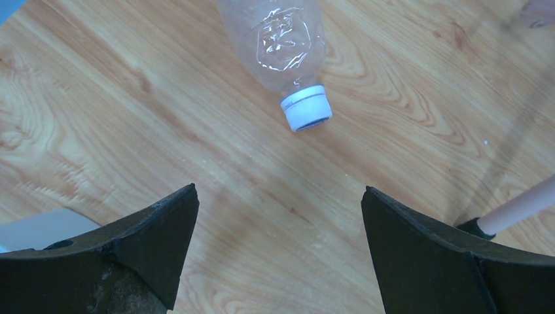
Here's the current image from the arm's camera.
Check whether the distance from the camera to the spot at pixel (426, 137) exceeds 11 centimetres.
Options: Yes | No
Yes
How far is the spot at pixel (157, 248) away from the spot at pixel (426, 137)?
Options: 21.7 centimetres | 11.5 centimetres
21.7 centimetres
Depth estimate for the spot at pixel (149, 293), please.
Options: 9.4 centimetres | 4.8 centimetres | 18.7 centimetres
9.4 centimetres
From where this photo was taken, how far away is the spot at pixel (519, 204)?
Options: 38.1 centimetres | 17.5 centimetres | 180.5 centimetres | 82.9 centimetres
17.5 centimetres
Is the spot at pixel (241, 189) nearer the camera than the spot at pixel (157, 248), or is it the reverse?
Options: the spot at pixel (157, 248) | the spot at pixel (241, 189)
the spot at pixel (157, 248)
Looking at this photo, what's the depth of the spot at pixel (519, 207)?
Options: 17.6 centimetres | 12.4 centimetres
17.6 centimetres
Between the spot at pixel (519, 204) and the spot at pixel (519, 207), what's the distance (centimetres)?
0.2 centimetres
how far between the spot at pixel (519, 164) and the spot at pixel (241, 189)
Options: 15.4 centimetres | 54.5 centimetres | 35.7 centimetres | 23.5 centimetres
23.5 centimetres
